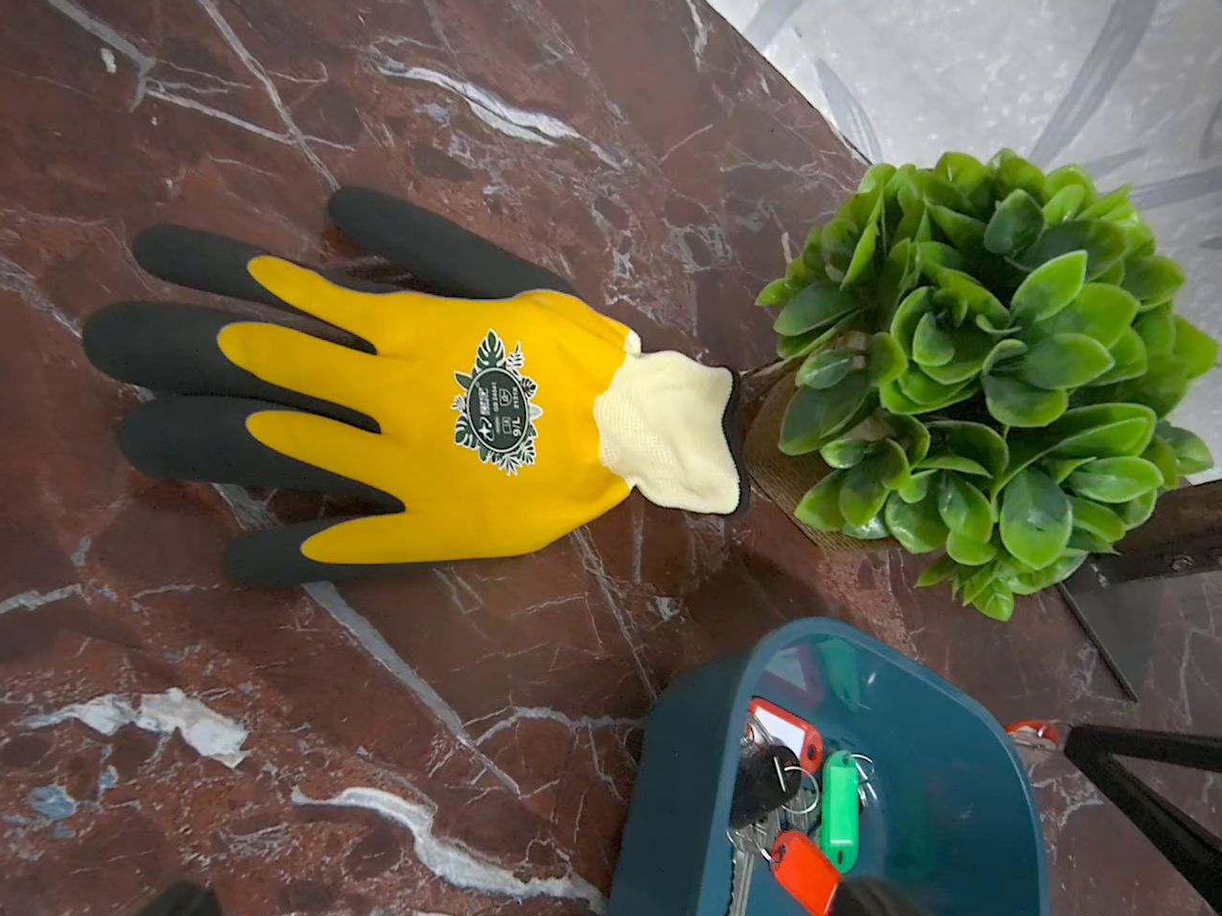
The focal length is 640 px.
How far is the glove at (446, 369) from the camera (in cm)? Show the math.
Physical size ≈ 18.0 cm
Edge pixels: (131, 412), (639, 343)
Size in the image = √((639 − 131)² + (412 − 343)²) = 513 px
Distance from the camera = focal length × physical size / size in the image = 640 × 18.0 / 513 = 22.5 cm
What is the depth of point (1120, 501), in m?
0.20
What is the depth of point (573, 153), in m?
0.31
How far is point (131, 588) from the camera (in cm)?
18.9
